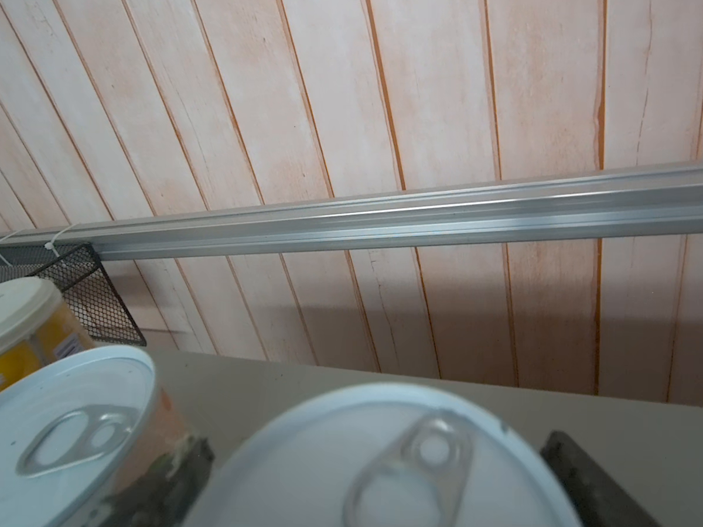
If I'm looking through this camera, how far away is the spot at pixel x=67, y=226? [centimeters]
Along the camera's viewing axis, the spot at pixel x=67, y=226 is 49.3 cm out.

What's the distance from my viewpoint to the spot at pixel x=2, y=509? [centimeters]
From the viewpoint of this photo, the spot at pixel x=2, y=509 is 11.4 cm away.

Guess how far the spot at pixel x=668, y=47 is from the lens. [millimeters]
The distance between the lens and the spot at pixel x=668, y=47 is 205 mm.

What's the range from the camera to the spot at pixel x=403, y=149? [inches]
The depth of the spot at pixel x=403, y=149 is 11.7 in.

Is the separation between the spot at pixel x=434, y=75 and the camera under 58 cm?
yes

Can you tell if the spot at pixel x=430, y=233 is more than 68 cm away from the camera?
no

